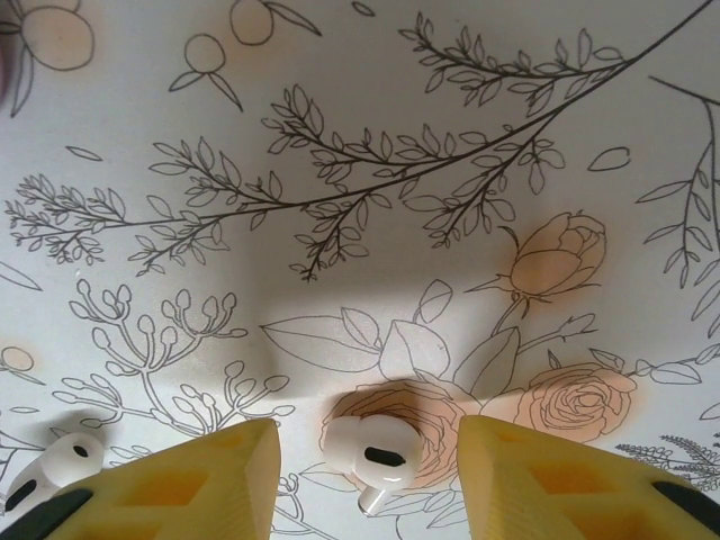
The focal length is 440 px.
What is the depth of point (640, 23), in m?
0.066
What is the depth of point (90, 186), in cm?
7.9
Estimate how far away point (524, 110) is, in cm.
7.2
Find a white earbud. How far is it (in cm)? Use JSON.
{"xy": [378, 449], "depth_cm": 9.6}
